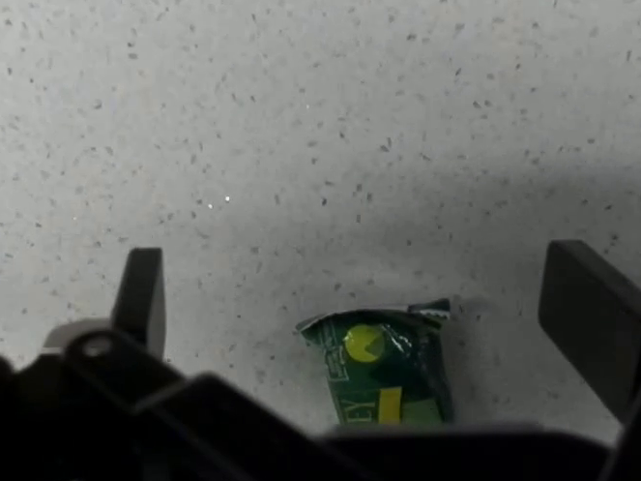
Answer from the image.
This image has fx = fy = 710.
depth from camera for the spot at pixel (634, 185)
269 mm.
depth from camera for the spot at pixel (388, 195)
269 mm.
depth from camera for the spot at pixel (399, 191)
269 mm.
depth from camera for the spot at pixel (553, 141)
264 mm.
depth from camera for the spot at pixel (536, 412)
295 mm.
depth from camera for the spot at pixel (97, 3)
247 mm.
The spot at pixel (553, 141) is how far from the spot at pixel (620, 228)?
41 mm.
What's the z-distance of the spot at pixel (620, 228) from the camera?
274 mm.
